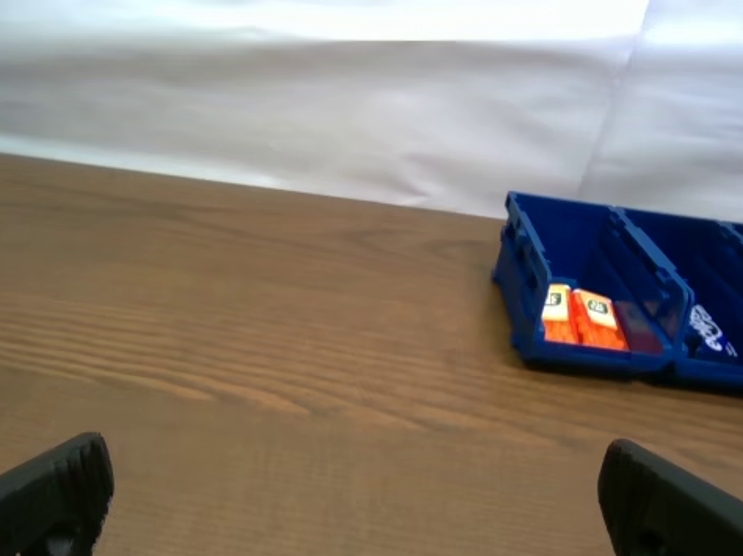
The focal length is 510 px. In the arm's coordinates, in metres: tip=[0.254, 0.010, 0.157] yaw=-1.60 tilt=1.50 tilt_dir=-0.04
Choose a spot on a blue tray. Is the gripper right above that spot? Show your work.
Blue tray: pixel (670, 298)
Where the gripper would land: below the picture
Error right in the picture ≈ 0.226 m
Error up in the picture ≈ 0.250 m
Picture right, in the arm's axes = (cos(yaw), sin(yaw)) = (cos(-1.60), sin(-1.60)) = (-0.029, -1.000)
Picture up, in the arm's axes = (-sin(yaw), cos(yaw)) = (1.000, -0.029)
Move = error right * picture right + error up * picture up = 0.226 * (-0.029, -1.000) + 0.250 * (1.000, -0.029) = (0.243, -0.233) m
New position = tip + move = (0.254, 0.010) + (0.243, -0.233) = (0.497, -0.223) m
Distance to move = sqrt(0.243^2 + (-0.233)^2) = 0.337 m
Lined up (within 0.02 m)? 0.337 >= 0.02, so no
